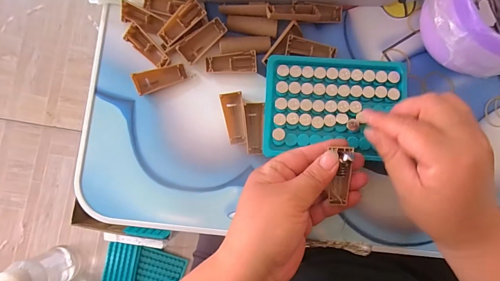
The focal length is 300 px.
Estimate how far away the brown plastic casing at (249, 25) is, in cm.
29.2
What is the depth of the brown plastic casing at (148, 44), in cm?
28.8
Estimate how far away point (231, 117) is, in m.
0.283
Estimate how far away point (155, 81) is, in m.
0.282
